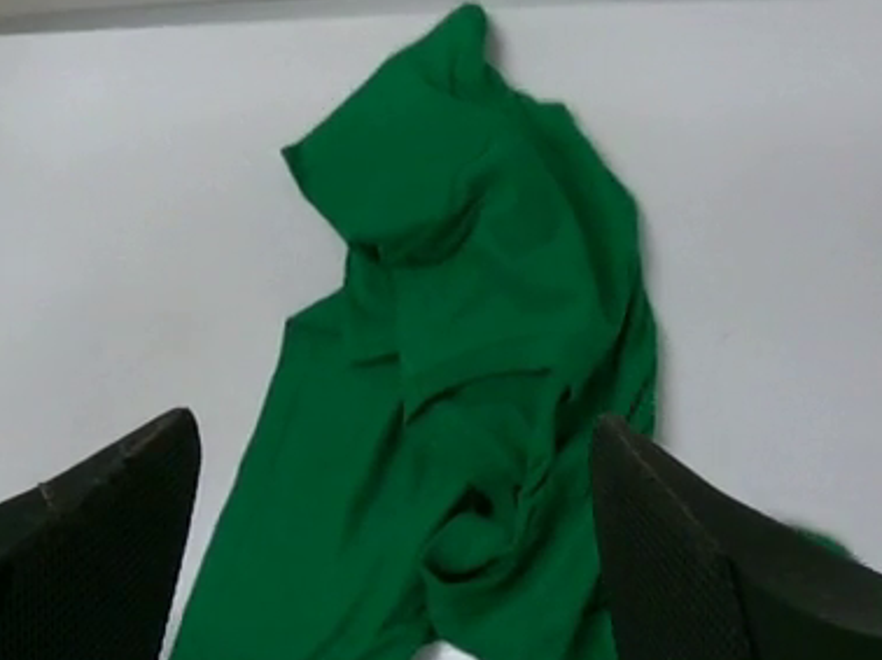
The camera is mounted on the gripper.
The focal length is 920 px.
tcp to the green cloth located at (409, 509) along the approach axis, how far about 5.8 inches
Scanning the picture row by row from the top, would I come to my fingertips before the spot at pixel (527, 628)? yes
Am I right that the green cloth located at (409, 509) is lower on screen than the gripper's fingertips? yes
